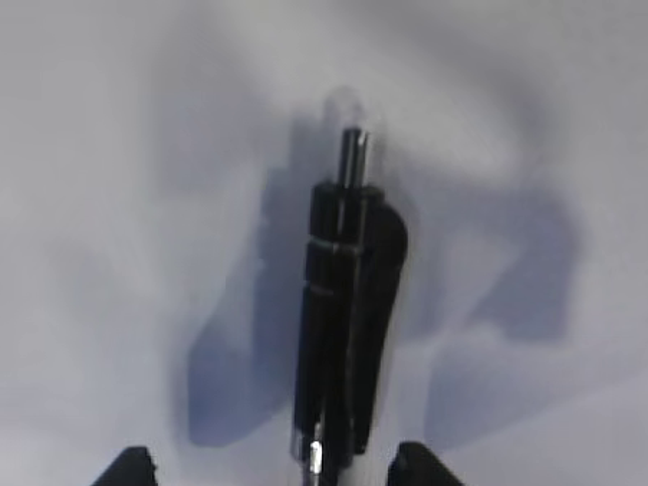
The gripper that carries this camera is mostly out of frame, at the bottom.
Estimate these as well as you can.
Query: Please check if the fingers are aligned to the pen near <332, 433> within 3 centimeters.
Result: yes
